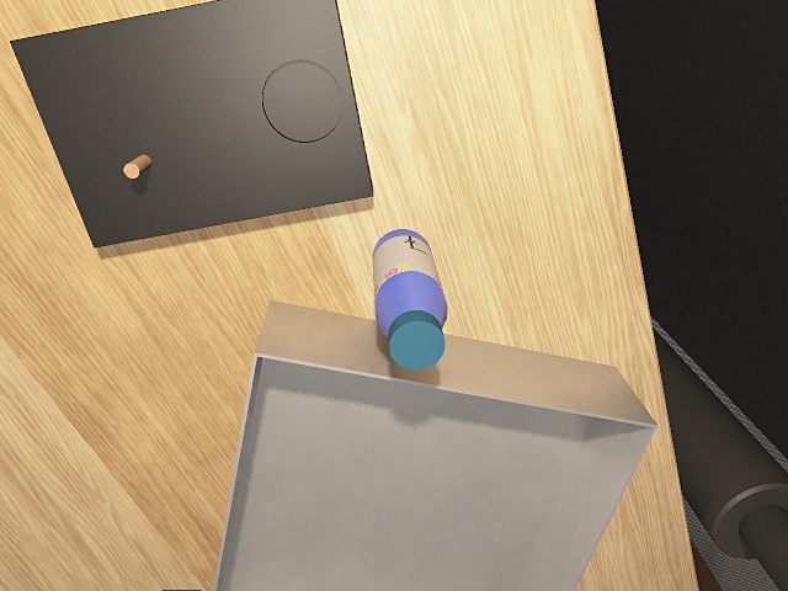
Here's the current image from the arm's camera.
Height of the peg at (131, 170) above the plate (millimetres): 24
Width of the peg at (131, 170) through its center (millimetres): 9
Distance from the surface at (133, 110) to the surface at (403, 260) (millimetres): 187
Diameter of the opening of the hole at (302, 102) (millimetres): 49
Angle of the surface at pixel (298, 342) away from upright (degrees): 0
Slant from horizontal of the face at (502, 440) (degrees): 0
